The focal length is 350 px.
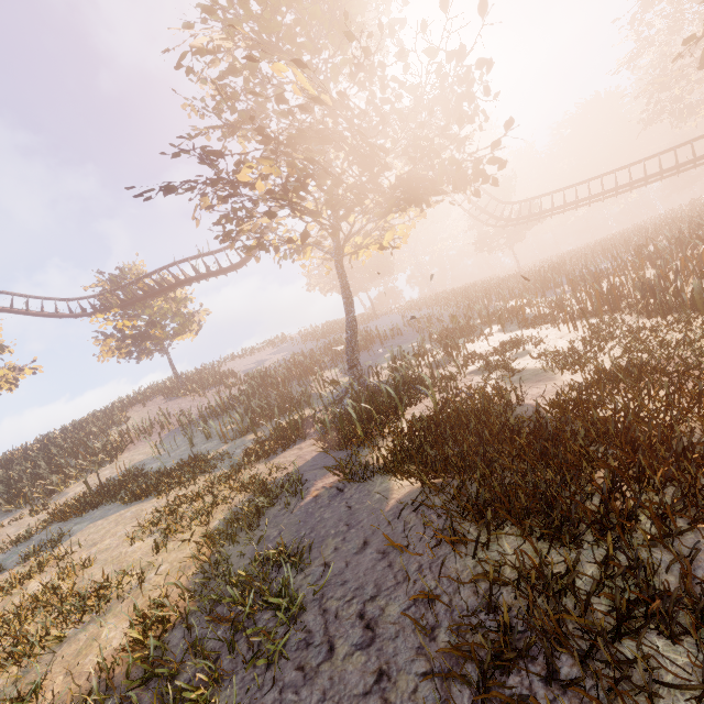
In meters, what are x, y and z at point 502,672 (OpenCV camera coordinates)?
(1.16, 2.49, 2.73)

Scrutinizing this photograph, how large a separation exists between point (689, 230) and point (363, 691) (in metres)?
25.6

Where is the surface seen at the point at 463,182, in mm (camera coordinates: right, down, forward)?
(3900, -5937, 12297)

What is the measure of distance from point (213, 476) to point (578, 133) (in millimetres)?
93253

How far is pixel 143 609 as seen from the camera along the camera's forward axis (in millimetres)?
5461

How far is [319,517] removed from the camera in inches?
248

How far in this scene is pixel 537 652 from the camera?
2805 mm

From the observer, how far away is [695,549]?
10.4ft

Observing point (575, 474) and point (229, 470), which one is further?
point (229, 470)

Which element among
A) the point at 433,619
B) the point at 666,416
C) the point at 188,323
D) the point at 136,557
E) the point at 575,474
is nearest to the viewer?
the point at 433,619

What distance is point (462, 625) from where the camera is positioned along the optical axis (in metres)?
3.18

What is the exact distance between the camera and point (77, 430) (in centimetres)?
2717

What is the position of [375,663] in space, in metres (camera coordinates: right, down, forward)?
(0.22, 2.86, 3.23)

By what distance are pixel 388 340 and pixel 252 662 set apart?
20.7 meters

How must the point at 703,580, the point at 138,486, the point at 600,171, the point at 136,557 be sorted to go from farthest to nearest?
1. the point at 600,171
2. the point at 138,486
3. the point at 136,557
4. the point at 703,580

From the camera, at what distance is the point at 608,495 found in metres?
3.97

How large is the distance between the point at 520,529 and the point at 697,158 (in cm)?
3459

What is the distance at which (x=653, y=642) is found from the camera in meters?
2.58

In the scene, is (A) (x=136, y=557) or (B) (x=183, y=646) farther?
(A) (x=136, y=557)

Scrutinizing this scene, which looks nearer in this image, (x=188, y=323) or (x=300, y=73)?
(x=300, y=73)

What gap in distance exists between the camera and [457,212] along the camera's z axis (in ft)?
201

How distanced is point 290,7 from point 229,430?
619 inches

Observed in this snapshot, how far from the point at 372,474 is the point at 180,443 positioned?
1346 centimetres
